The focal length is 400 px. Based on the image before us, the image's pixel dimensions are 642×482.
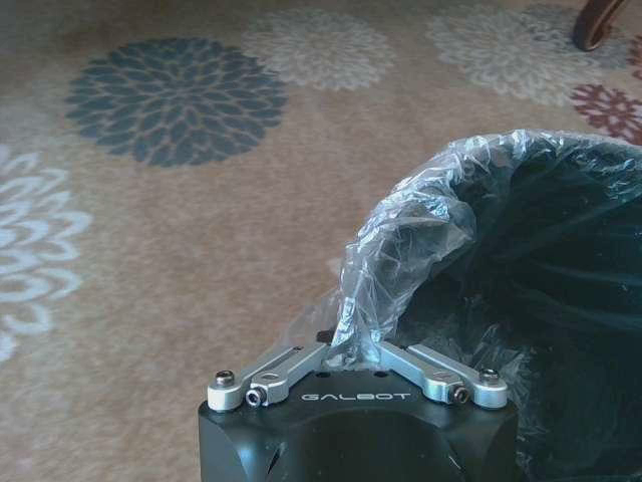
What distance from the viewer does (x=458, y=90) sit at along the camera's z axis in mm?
839

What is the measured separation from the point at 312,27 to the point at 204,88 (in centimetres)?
33.8

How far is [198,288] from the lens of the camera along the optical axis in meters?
0.502

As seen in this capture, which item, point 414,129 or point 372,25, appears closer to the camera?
point 414,129

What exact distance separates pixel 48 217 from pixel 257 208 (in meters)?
0.280

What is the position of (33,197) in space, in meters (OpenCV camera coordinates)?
(-0.402, -0.069, 0.544)

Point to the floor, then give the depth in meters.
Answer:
(201, 251), 0.533 meters

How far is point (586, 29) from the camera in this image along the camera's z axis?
0.988m

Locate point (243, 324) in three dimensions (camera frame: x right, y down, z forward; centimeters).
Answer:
(-9.7, 9.6, 48.3)

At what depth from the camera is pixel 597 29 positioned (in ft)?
3.220

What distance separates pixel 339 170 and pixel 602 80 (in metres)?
0.770

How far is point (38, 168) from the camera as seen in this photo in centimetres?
57.4

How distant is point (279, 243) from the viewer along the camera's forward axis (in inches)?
21.95

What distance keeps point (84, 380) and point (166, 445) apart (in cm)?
11.6

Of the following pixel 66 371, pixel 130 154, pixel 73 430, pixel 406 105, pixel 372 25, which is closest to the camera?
pixel 73 430

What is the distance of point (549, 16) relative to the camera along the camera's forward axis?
3.682 feet

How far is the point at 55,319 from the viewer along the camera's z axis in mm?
455

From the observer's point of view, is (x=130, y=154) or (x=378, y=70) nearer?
(x=130, y=154)
